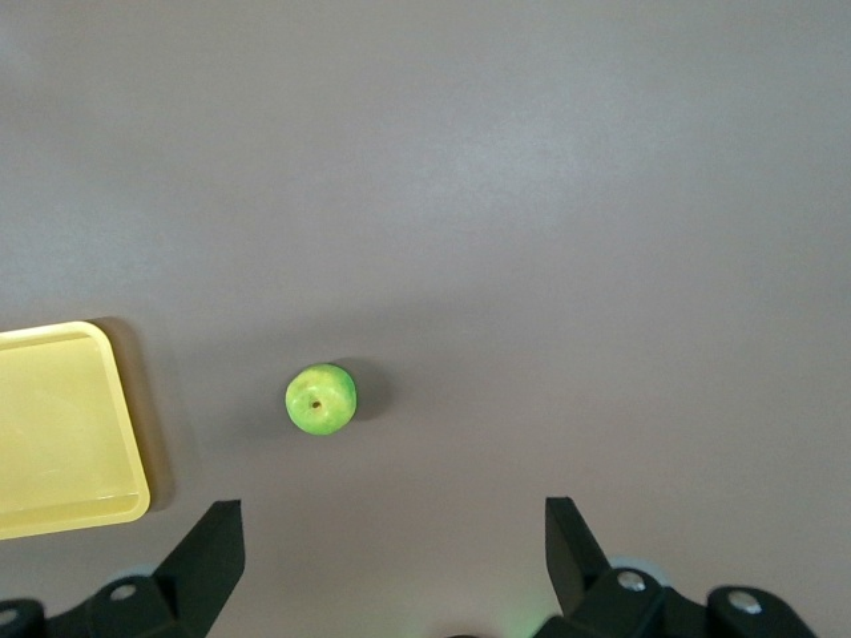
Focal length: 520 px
- gripper advance needed to reach the green apple: 41 centimeters
